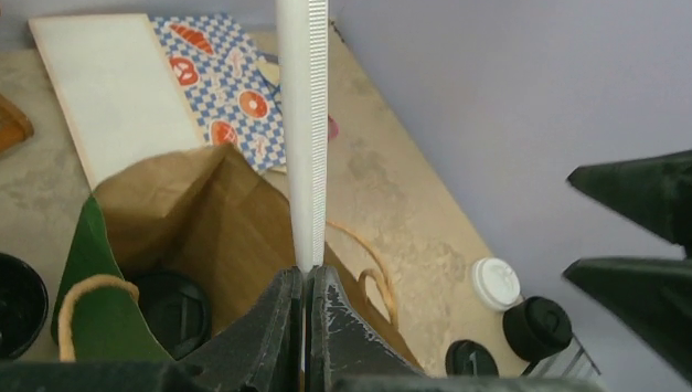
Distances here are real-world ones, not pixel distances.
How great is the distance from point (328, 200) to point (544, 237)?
15.08 inches

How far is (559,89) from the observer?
2.396ft

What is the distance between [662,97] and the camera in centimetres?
64.2

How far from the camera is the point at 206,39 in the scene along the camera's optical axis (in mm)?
704

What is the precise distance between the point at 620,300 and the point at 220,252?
291 mm

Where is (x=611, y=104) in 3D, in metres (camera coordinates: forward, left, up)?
(0.687, -0.381, 0.131)

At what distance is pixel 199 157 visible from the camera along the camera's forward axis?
31.5cm

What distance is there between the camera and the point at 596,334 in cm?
80.0

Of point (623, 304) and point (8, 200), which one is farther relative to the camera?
point (8, 200)

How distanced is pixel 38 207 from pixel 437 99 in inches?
25.95

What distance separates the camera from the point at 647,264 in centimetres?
20.1

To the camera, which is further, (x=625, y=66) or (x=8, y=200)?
(x=625, y=66)

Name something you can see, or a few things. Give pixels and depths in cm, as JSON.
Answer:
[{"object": "long flat white strip", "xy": [300, 94], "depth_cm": 11.3}]

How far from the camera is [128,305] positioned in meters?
0.240

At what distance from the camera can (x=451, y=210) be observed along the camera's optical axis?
843 mm

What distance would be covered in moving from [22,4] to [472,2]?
650 mm

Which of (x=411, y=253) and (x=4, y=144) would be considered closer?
(x=4, y=144)

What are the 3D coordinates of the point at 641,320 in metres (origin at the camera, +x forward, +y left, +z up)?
(0.212, -0.131, -0.055)
